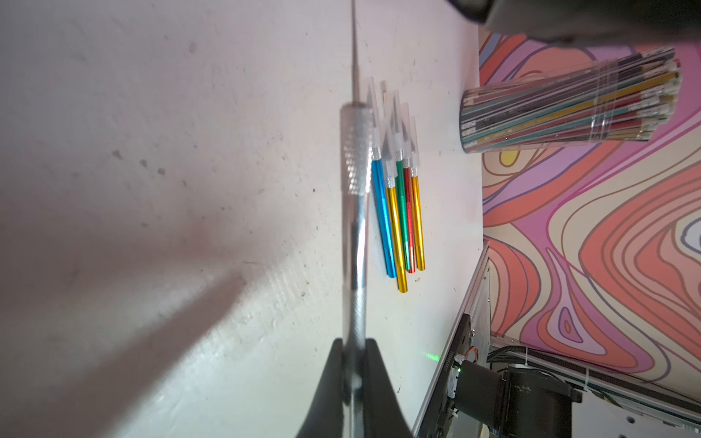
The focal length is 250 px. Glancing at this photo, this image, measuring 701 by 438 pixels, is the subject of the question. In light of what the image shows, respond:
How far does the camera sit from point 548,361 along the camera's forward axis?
0.583 metres

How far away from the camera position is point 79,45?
65mm

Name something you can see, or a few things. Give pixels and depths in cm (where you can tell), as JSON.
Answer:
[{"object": "silver-handled knife", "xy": [354, 227], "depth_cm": 7.3}, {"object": "clear cup", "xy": [569, 102]}]

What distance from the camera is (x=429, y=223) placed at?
0.272m

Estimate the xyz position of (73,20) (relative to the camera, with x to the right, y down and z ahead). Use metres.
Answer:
(-0.073, -0.048, 0.064)

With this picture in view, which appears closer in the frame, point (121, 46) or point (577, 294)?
point (121, 46)

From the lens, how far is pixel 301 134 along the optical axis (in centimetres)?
12.4

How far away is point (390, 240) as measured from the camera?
0.195 m

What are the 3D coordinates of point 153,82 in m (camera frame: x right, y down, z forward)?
(-0.063, -0.040, 0.077)

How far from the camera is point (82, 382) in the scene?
2.79 inches

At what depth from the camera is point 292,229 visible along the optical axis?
4.94 inches

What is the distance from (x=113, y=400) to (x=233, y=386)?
0.041 metres

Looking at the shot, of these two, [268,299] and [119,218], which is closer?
[119,218]

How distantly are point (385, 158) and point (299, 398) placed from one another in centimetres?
15.2

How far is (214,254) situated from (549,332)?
2.431ft

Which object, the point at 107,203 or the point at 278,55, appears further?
the point at 278,55

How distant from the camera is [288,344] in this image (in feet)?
0.424

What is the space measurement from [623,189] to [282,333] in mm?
552
